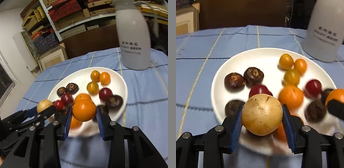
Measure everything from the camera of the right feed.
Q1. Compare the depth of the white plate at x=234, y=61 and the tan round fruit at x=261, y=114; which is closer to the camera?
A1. tan round fruit

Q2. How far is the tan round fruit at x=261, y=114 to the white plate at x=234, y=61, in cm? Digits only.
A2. 18.6

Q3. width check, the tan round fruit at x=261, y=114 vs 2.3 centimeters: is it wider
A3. Yes.

